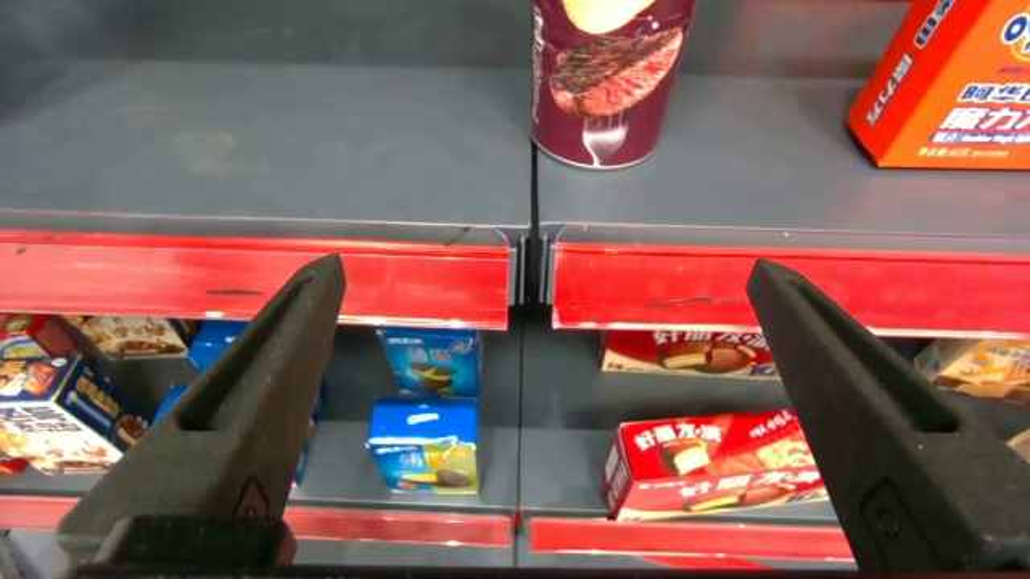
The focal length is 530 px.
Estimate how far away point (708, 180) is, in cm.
25.0
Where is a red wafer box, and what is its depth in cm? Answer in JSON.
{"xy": [696, 465], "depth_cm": 43.8}
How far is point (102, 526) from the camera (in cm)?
6.3
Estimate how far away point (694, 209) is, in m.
0.238
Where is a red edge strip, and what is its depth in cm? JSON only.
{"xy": [453, 529], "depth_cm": 53.0}
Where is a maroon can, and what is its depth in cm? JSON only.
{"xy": [609, 42], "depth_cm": 20.4}
